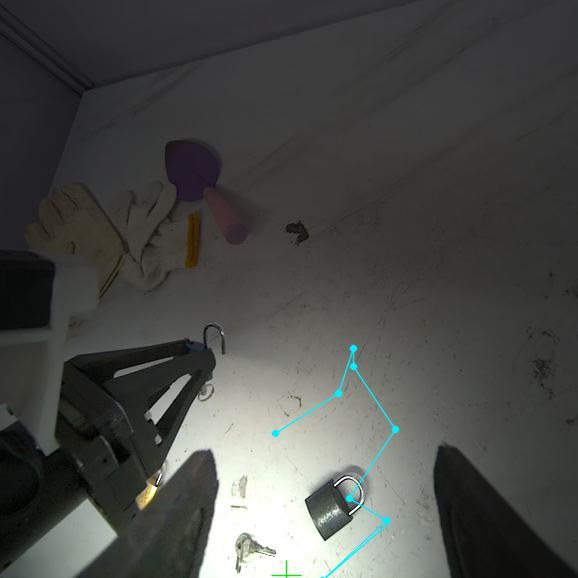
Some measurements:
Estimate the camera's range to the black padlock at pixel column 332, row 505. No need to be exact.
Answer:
26cm.
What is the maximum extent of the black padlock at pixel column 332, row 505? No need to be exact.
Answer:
5cm.
